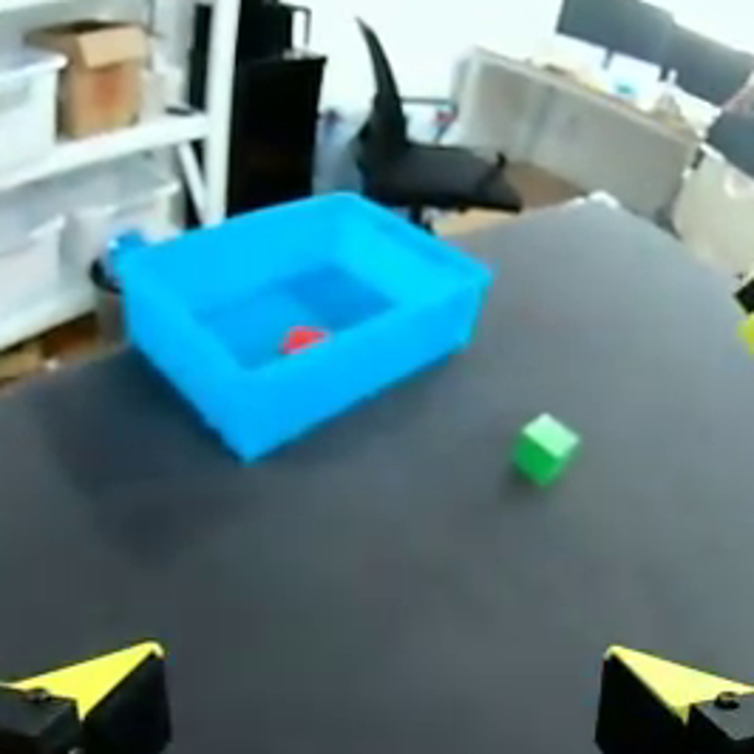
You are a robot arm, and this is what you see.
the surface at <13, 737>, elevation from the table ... 7.7 inches
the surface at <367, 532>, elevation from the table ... 0.0 inches
